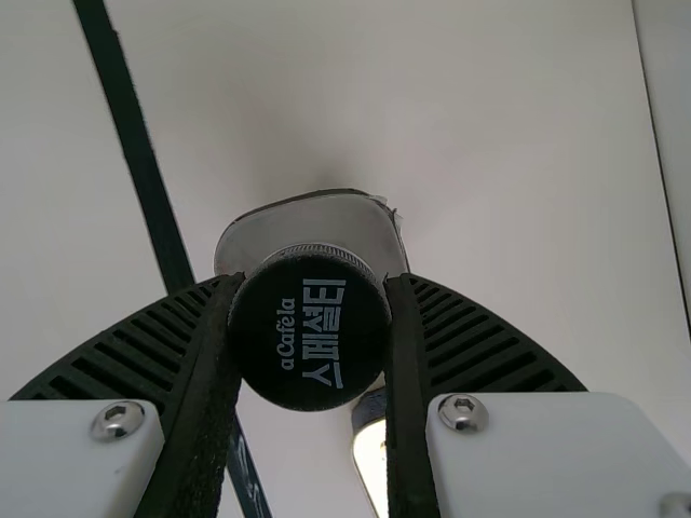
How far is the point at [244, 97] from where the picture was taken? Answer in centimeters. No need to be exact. 25 centimeters
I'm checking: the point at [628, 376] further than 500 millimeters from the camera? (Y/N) N
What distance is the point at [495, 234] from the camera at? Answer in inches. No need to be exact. 10 inches
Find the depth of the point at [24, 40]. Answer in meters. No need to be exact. 0.25 meters
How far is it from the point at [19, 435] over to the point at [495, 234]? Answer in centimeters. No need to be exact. 25 centimeters
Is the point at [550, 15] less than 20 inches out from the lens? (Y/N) Y
